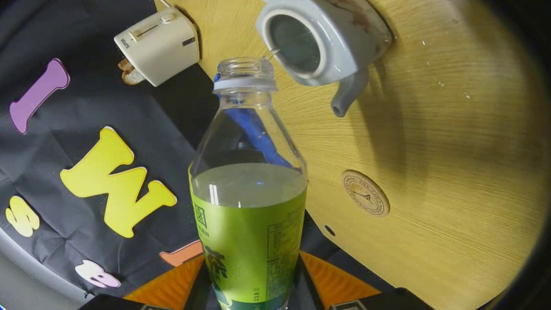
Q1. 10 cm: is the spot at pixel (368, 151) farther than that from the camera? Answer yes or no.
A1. Yes.

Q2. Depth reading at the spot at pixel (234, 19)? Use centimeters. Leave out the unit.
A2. 23.6

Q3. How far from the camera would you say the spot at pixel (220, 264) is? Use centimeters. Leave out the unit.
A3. 8.9

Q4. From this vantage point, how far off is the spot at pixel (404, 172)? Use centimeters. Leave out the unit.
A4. 19.9

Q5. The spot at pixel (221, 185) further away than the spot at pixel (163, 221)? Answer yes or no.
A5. No.

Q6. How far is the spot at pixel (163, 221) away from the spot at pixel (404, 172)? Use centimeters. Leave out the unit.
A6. 67.5

